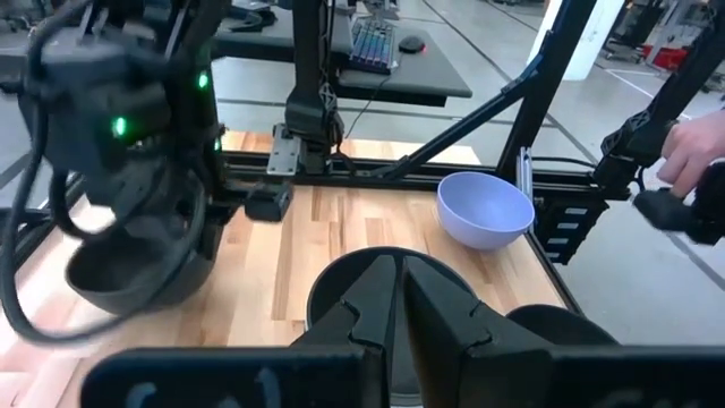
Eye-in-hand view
width of the lavender bowl? A rough figure will do. Don't use digits. fifteen centimetres
the depth at the lavender bowl? A rough figure will do. Don't use digits. sixty-two centimetres
